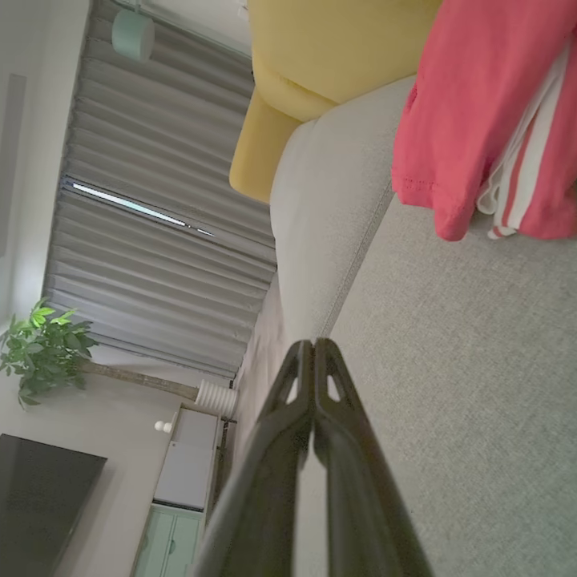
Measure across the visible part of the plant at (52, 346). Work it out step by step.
Real size ≈ 67.8 cm
Endpoints: (1, 364), (87, 335)
Apparent size = √((87 − 1)² + (364 − 335)²) = 91 px
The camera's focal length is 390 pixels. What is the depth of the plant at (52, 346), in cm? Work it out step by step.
Distance from the camera = focal length × real size ÷ apparent size = 390 × 67.8 ÷ 91 = 290.6 cm
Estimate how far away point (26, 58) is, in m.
2.780
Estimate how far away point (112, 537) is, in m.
2.401
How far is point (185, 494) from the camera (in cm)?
245.9
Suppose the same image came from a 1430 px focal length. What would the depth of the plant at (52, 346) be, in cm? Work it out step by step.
Distance from the camera = focal length × real size ÷ apparent size = 1430 × 67.8 ÷ 91 = 1065.4 cm
